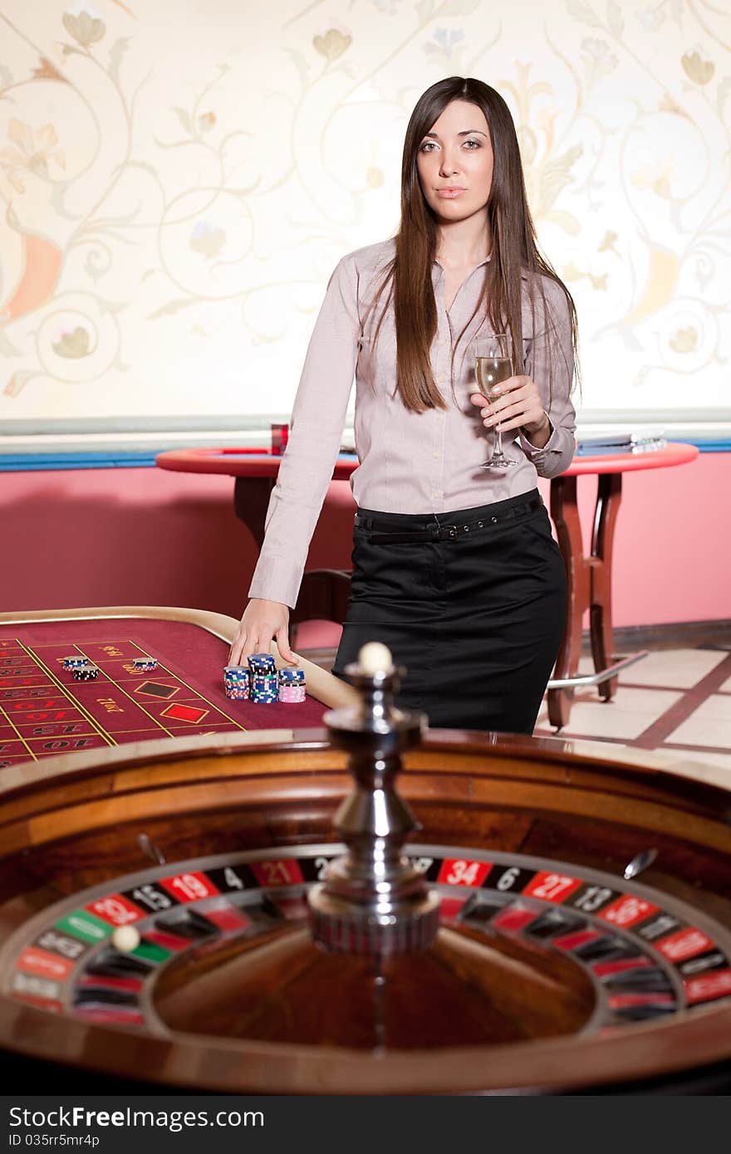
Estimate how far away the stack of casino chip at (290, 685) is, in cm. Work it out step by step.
Edge pixels: (292, 667), (292, 704)
Real size ≈ 4.0 cm
Size in the image = 704 - 667 = 37 px
Focal length ≈ 1260 px
Depth = focal length * real size / size in the image = 1260 * 4.0 / 37 = 136.2 cm
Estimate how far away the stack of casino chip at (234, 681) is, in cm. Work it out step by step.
Edge pixels: (236, 666), (236, 701)
Real size ≈ 3.9 cm
Size in the image = 701 - 666 = 35 px
Depth = focal length * real size / size in the image = 1260 * 3.9 / 35 = 140.4 cm
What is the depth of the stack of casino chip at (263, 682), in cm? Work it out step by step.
Edge pixels: (262, 653), (264, 704)
Real size ≈ 5.5 cm
Size in the image = sqrt((264 - 262)^2 + (704 - 653)^2) = 51 px
Depth = focal length * real size / size in the image = 1260 * 5.5 / 51 = 135.9 cm
